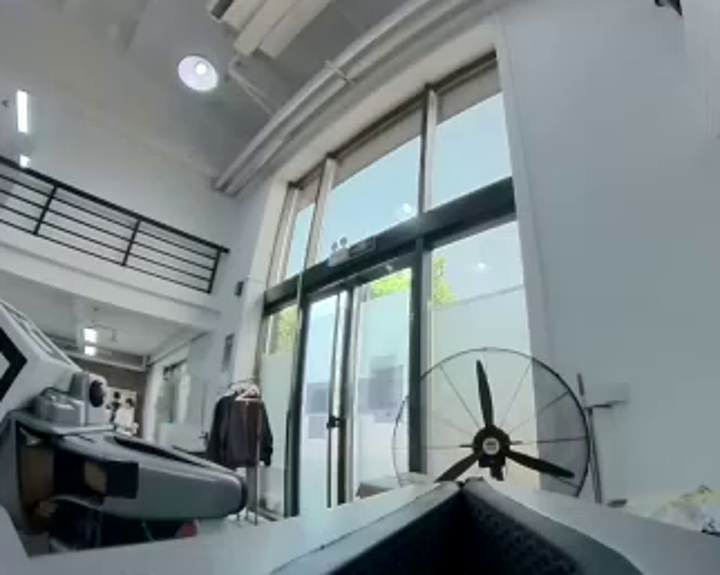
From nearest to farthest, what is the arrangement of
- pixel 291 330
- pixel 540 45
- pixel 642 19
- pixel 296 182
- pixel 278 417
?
pixel 642 19 → pixel 540 45 → pixel 278 417 → pixel 291 330 → pixel 296 182

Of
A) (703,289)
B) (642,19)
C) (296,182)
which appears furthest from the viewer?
(296,182)

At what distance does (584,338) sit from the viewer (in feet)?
3.943

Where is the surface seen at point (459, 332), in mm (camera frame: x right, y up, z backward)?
(625, -287, -2087)

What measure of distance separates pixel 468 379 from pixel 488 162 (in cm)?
163.2

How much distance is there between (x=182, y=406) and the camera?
4202 mm

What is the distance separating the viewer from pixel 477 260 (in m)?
2.168

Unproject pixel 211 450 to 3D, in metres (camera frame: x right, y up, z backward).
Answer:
(-1.456, -1.461, -3.030)

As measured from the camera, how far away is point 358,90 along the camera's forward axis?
11.514 feet

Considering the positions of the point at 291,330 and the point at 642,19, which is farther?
the point at 291,330

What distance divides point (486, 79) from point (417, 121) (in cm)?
81.0

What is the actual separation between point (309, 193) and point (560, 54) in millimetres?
3360

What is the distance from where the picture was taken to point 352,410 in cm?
259.3

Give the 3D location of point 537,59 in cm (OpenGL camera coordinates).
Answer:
(112.1, 165.5, -192.2)

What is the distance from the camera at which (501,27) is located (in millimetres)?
2346

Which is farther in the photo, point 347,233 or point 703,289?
point 347,233

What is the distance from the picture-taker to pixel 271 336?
394.8 cm

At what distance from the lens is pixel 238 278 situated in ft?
14.507

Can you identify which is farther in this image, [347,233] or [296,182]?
[296,182]

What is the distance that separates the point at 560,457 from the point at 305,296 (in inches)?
114.17

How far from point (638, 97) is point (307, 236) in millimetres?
3421

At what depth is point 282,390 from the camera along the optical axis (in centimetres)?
341.7

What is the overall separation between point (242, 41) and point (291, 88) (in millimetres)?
800
